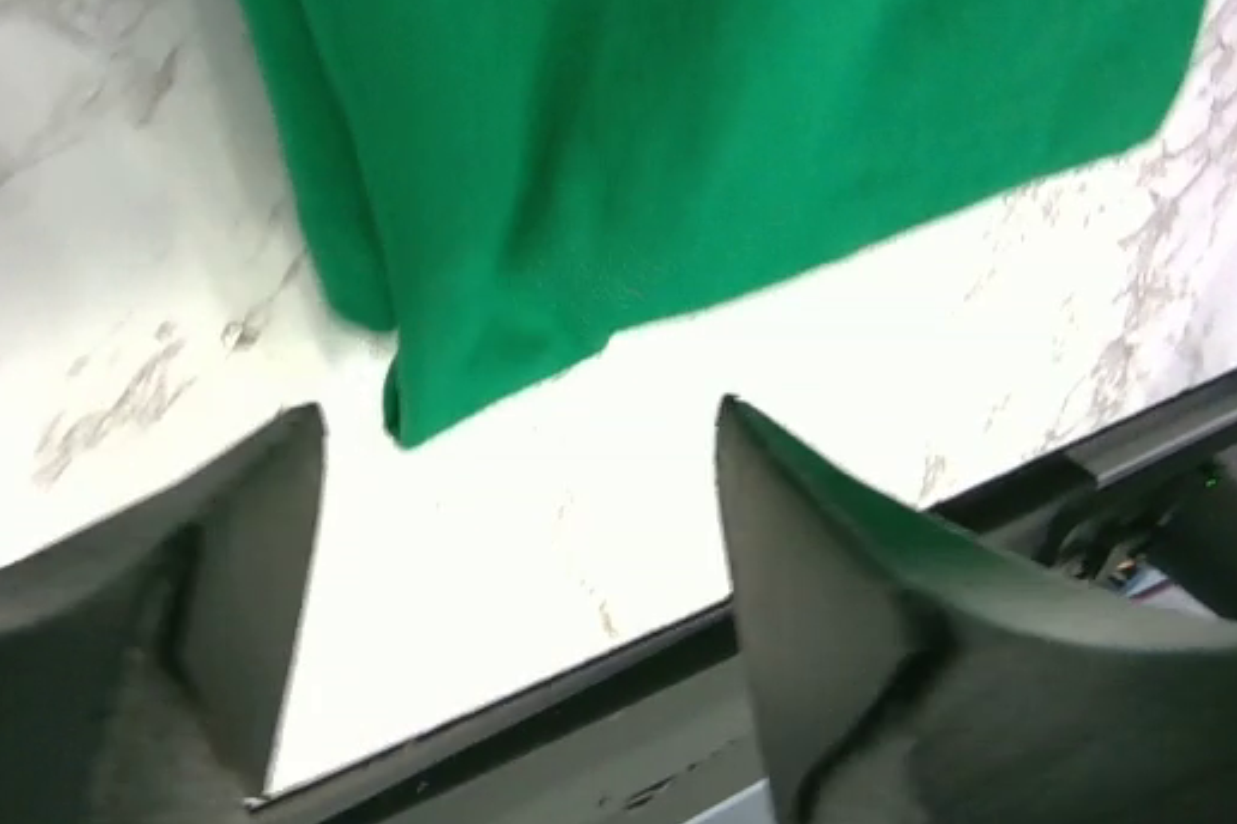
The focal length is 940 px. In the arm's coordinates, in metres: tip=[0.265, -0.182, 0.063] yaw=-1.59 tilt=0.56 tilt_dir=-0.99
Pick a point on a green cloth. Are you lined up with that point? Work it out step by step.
Green cloth: at (643, 20)
Where the gripper would land: (452, 340)
Offset right in the picture ≈ 0.032 m
Offset up in the picture ≈ 0.055 m
Picture right, in the arm's axes = (cos(yaw), sin(yaw)) = (cos(-1.59), sin(-1.59)) = (-0.019, -1.000)
Picture up, in the arm's axes = (-sin(yaw), cos(yaw)) = (1.000, -0.019)
Move = offset right × picture right + offset up × picture up = 0.032 × (-0.019, -1.000) + 0.055 × (1.000, -0.019) = (0.054, -0.033) m
New position = tip + move = (0.265, -0.182) + (0.054, -0.033) = (0.319, -0.215) m
Length of the move = √(0.054² + (-0.033)²) = 0.063 m
Lined up (within 0.02 m)? 0.063 ≥ 0.02, so no
